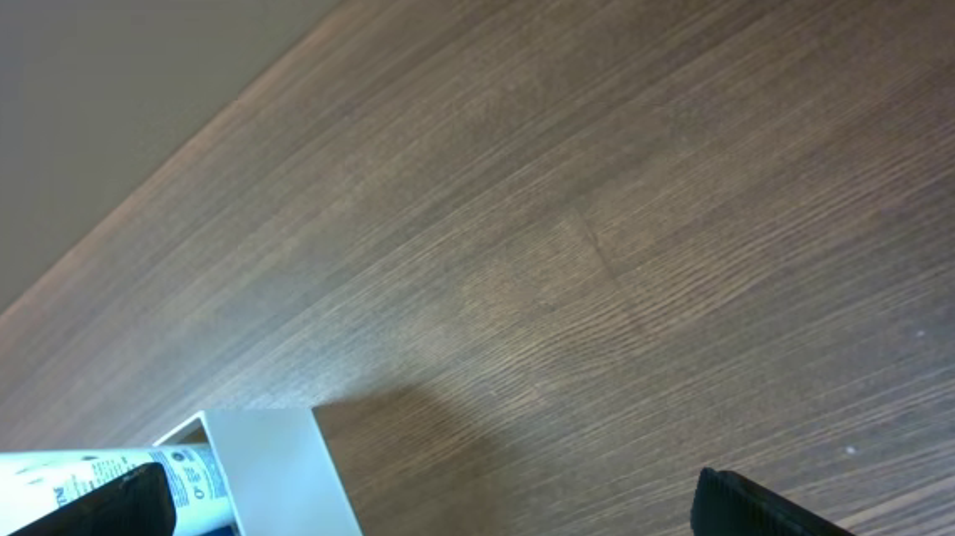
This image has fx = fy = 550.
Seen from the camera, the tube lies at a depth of twenty-four centimetres.
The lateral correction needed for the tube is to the left.
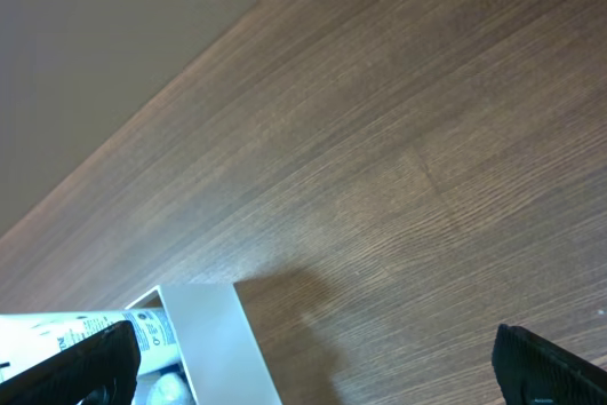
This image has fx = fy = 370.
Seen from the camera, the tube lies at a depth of twenty-four centimetres.
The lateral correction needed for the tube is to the left.
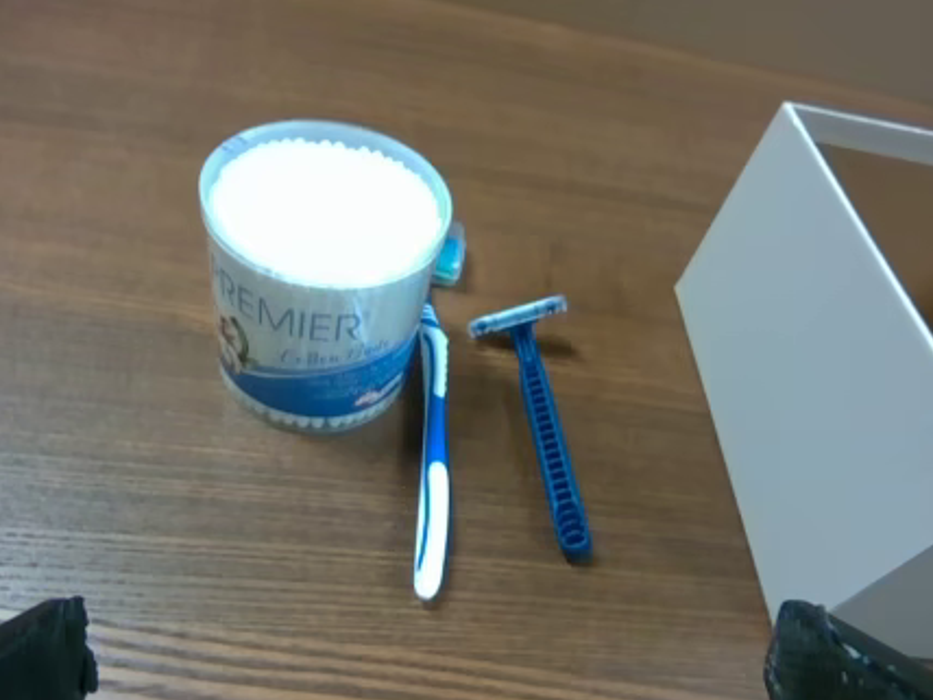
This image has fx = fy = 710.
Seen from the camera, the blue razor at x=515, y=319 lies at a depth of thirty centimetres.
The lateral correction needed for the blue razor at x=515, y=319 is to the right.
